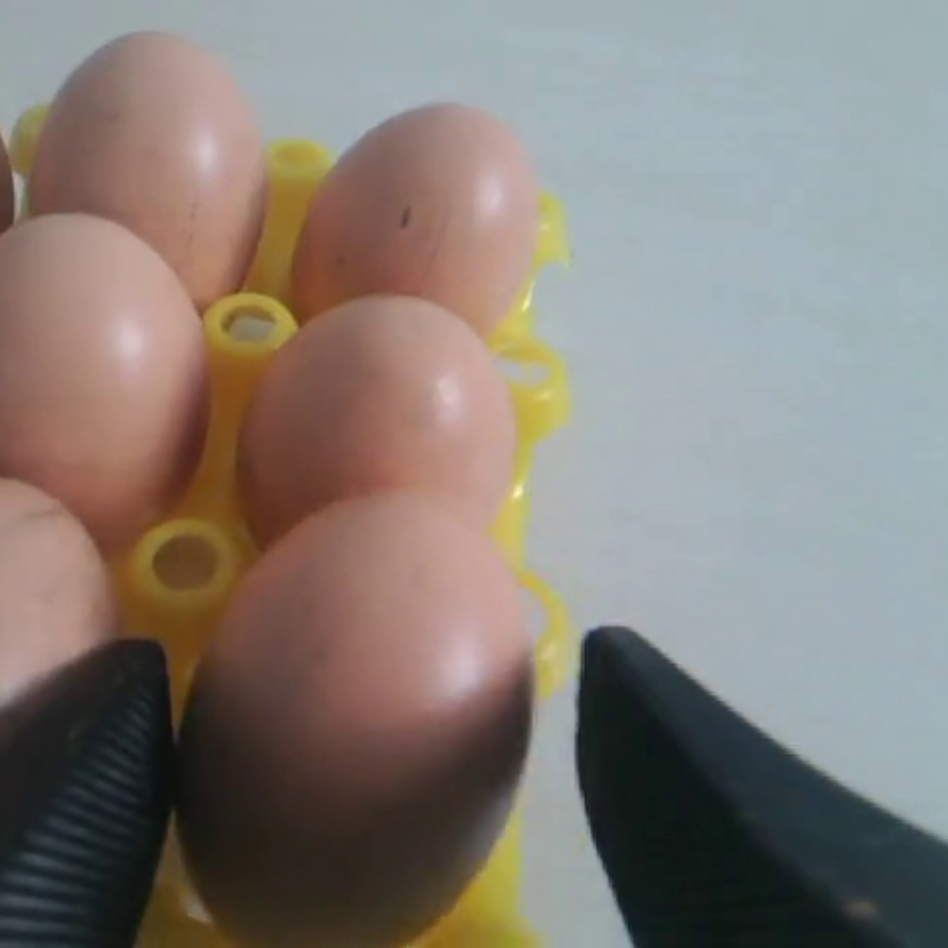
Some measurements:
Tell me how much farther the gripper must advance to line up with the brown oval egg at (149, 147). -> Approx. 6.5 centimetres
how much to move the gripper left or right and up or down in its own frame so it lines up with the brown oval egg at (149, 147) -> 3.5 centimetres to the left, 6.2 centimetres up
